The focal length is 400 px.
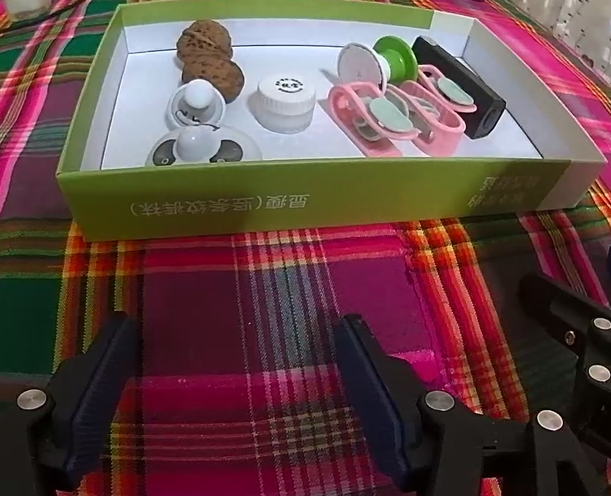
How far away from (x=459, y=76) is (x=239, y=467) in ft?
0.665

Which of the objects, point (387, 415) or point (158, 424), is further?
point (158, 424)

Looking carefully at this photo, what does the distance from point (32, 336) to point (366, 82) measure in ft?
0.576

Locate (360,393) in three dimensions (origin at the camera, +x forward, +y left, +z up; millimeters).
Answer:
(97, -15, -37)

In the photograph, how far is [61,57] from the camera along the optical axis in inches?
7.76

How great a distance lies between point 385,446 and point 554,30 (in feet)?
2.824

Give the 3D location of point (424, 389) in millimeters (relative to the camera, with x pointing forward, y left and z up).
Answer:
(87, -29, -33)

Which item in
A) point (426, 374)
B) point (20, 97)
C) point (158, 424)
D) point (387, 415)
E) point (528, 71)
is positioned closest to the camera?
point (387, 415)

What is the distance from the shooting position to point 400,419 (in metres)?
0.077

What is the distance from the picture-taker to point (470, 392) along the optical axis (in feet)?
0.400

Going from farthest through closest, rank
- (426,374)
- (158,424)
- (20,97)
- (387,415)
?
(20,97) > (426,374) > (158,424) > (387,415)

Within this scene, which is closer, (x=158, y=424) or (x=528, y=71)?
(x=158, y=424)

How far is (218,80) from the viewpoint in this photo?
0.544 ft

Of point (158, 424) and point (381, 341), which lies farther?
point (381, 341)

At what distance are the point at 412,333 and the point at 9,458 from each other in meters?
0.120

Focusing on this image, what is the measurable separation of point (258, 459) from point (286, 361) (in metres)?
0.032

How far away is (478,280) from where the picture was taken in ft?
0.486

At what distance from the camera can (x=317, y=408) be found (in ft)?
0.371

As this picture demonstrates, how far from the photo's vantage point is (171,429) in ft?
0.335

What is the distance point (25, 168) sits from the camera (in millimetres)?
145

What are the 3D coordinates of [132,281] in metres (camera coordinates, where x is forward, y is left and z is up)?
(0.126, 0.058, -0.012)

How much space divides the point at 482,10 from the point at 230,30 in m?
0.324

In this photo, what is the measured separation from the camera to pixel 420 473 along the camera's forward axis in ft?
0.221
